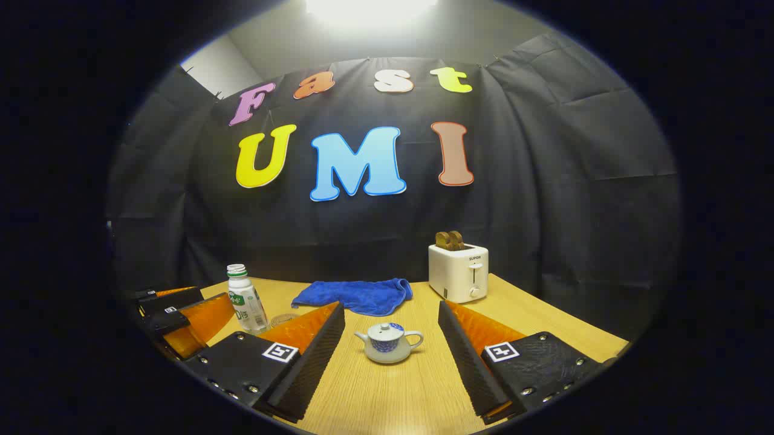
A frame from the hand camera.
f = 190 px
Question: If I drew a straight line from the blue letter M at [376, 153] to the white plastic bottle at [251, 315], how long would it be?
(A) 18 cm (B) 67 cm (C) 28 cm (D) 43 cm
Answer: B

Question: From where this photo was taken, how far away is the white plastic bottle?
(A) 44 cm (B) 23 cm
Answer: B

